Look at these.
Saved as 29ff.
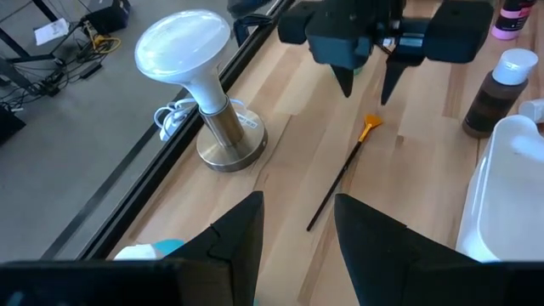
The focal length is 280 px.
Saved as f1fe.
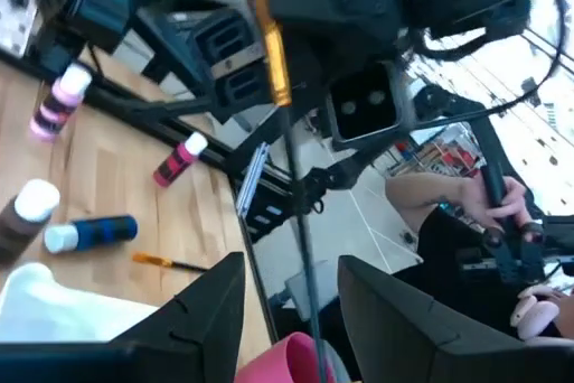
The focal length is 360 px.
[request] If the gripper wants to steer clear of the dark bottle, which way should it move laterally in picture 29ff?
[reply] Left
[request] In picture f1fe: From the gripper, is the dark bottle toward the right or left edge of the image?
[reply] Left
